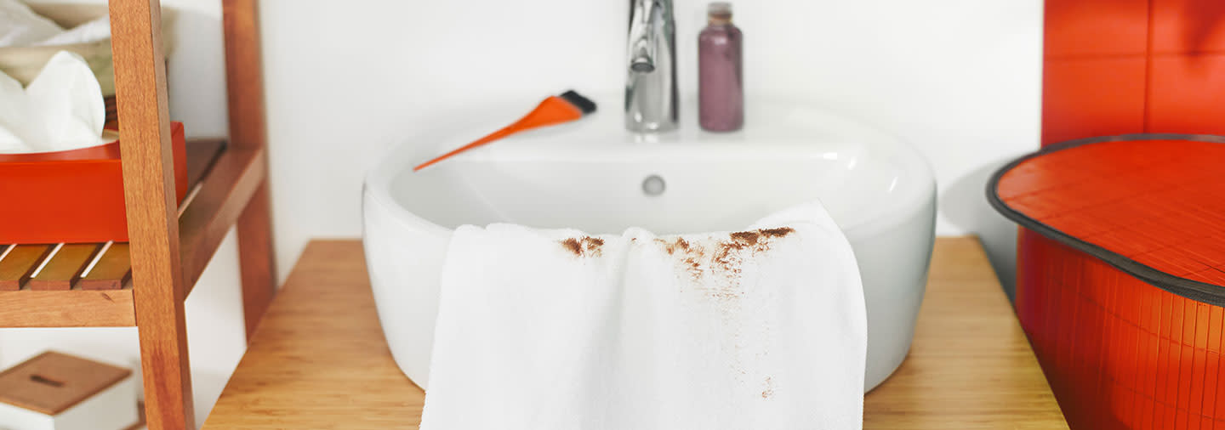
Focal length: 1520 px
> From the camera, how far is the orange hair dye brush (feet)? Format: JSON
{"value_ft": 4.5}
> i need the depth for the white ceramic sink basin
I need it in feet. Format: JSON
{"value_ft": 4.4}
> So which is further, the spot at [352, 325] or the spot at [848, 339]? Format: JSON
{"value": "spot at [352, 325]"}
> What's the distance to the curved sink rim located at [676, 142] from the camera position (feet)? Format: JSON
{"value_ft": 4.3}
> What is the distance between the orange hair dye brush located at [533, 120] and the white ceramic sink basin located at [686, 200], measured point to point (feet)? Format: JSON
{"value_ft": 0.5}
